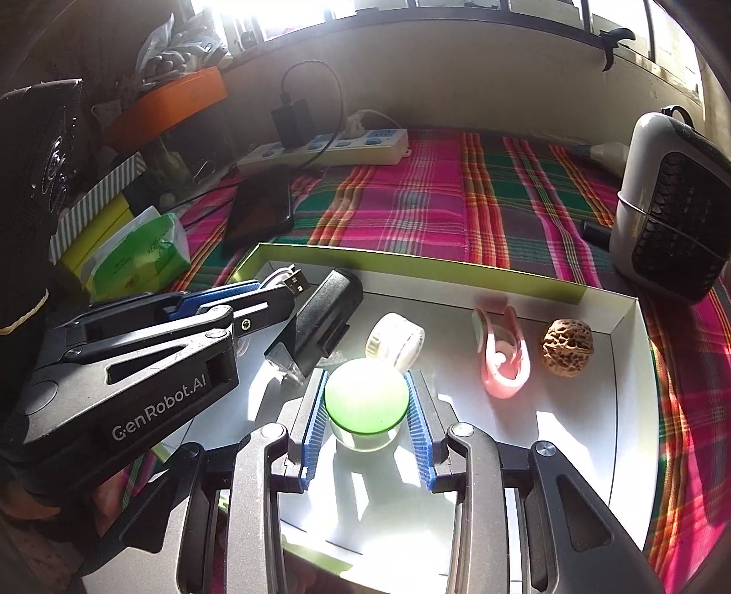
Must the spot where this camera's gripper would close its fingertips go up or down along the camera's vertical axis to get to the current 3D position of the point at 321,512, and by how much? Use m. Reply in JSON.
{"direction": "down", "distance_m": 0.059}

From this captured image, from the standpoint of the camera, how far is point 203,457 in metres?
0.064

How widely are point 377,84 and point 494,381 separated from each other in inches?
17.93

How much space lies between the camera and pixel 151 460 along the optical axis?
0.128m

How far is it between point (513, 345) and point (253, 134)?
0.570 meters

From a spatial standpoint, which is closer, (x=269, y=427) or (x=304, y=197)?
(x=269, y=427)

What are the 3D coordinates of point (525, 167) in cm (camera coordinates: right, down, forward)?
(19.4, -16.7, 26.8)

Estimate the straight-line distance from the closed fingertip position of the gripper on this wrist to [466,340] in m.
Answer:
0.061

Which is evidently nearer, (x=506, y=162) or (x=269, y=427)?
(x=269, y=427)

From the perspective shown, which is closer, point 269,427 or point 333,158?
point 269,427

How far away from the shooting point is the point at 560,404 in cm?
11.2

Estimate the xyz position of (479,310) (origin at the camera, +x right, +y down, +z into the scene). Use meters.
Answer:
(0.061, 0.002, 0.140)

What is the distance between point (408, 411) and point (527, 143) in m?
0.419

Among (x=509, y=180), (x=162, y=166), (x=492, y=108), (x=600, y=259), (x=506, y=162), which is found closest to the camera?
(x=600, y=259)

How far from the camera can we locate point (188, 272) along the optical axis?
0.244m

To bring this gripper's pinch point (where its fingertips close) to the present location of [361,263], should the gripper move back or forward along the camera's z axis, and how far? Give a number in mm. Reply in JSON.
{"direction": "forward", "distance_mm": 33}

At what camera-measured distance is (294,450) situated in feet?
0.236

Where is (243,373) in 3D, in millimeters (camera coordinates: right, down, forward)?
(-74, 42, 159)

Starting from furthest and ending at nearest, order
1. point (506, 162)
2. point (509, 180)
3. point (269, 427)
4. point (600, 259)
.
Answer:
point (506, 162), point (509, 180), point (600, 259), point (269, 427)

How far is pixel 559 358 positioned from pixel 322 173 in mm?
315

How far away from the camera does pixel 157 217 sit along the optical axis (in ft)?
0.743

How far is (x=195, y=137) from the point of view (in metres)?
0.381

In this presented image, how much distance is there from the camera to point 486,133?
0.345 m

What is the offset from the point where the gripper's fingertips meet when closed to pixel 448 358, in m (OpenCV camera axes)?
(0.044, -0.009, 0.014)

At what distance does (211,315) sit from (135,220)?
0.224m

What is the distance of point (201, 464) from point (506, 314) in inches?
5.80

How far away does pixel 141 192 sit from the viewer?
352 mm
